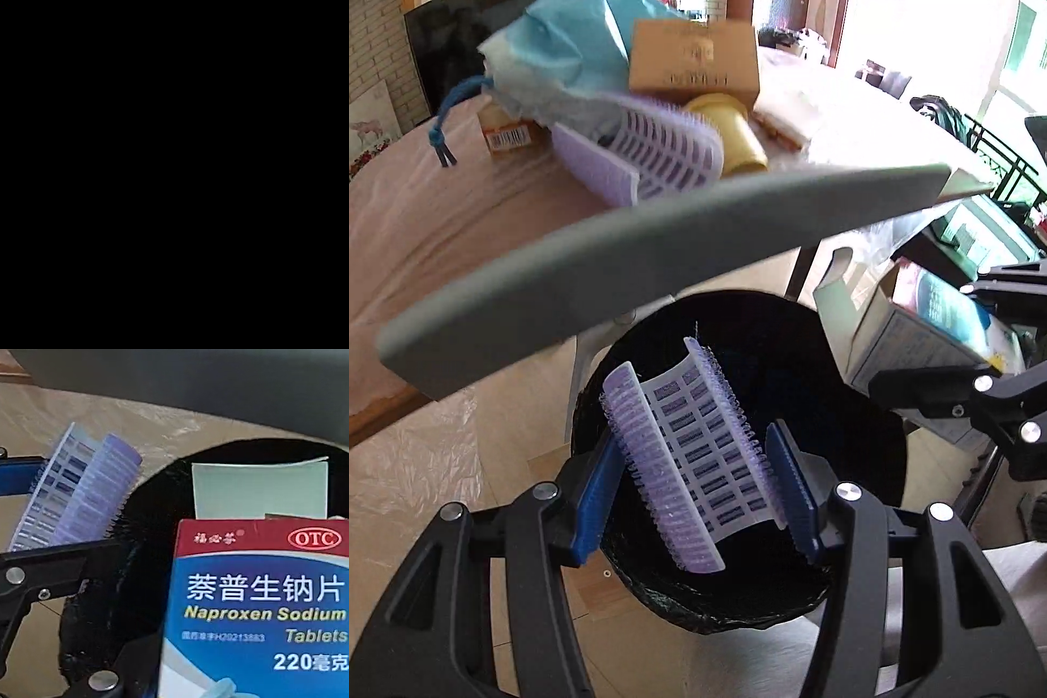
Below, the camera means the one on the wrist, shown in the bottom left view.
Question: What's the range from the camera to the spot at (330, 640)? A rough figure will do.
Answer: 8 cm

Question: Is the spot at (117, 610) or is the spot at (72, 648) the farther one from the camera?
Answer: the spot at (117, 610)

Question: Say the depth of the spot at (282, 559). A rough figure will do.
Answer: 9 cm

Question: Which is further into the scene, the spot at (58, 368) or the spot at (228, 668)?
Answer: the spot at (58, 368)

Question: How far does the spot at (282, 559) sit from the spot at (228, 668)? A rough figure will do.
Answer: 3 cm

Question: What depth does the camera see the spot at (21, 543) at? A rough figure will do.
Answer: 17 cm

